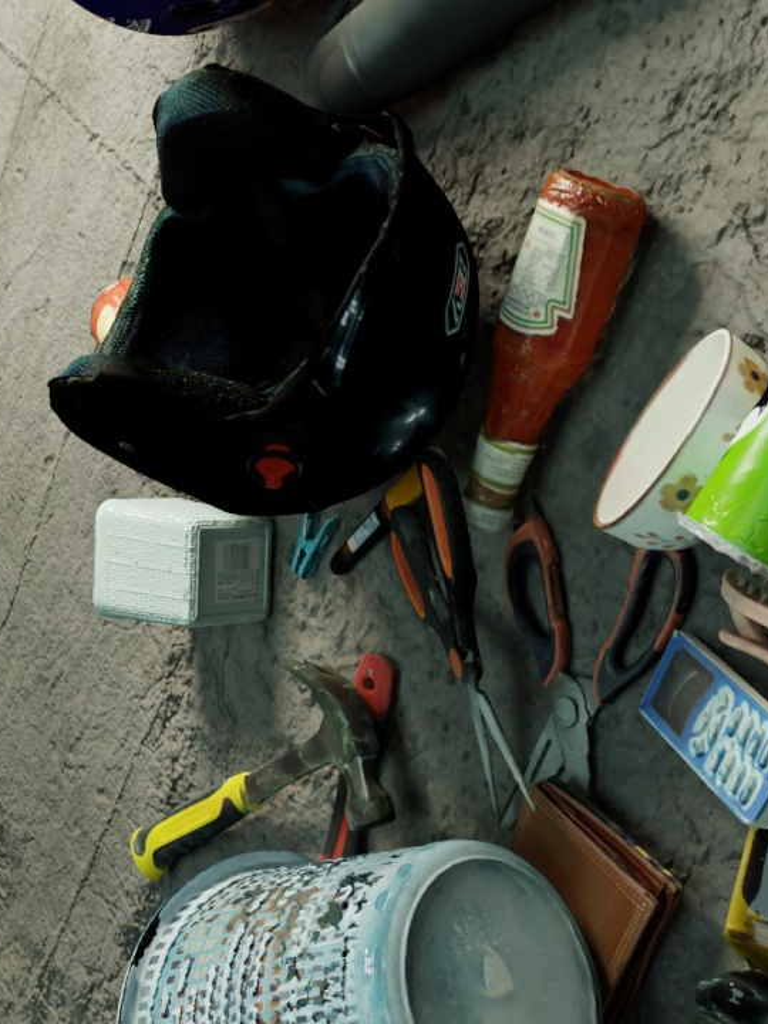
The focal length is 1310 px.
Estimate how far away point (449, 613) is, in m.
0.754
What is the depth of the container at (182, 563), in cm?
96.8
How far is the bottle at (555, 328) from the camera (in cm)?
73.3
